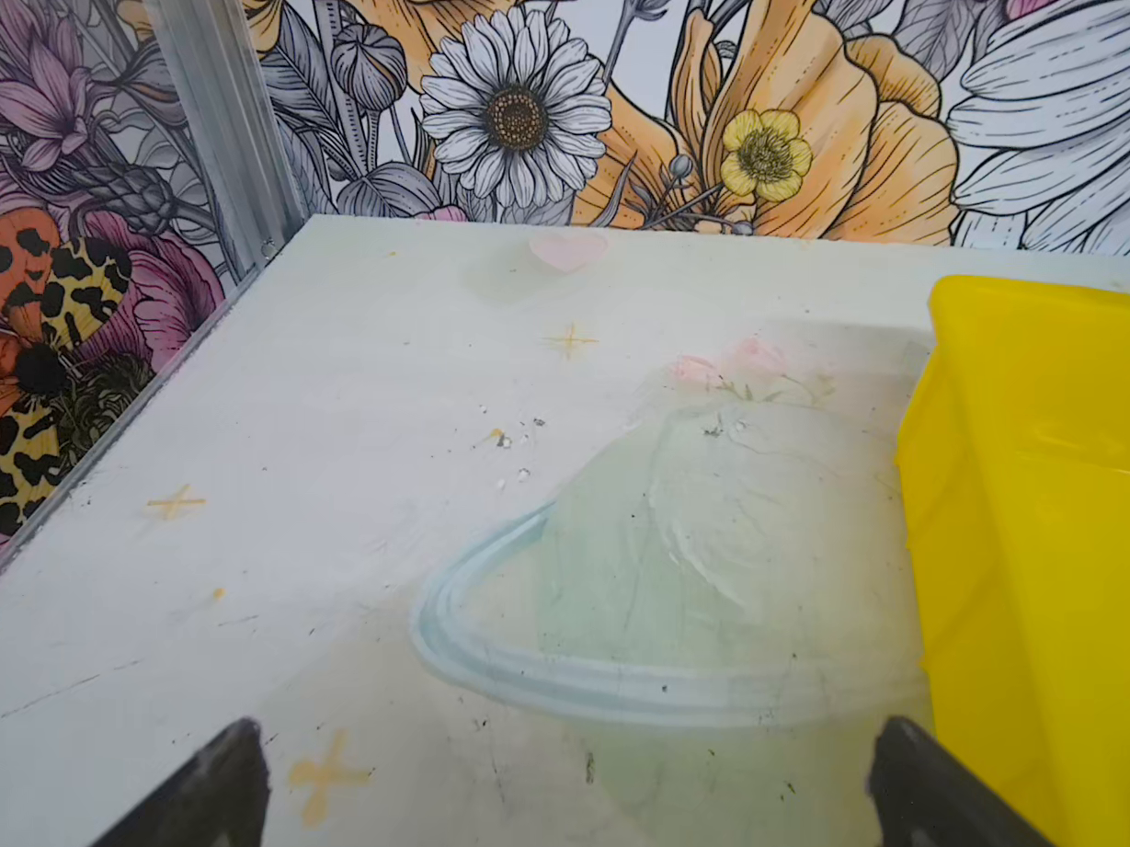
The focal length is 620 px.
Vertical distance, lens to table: 20.6 cm.
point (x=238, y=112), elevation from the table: 6.7 cm.
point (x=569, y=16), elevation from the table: 11.8 cm.
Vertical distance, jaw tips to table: 10.5 cm.
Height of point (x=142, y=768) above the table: 0.0 cm.
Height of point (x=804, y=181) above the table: 2.7 cm.
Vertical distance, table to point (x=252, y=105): 6.9 cm.
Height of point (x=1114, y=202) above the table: 2.0 cm.
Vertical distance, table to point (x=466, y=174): 2.4 cm.
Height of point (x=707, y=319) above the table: 0.0 cm.
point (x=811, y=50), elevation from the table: 10.1 cm.
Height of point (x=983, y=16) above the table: 11.9 cm.
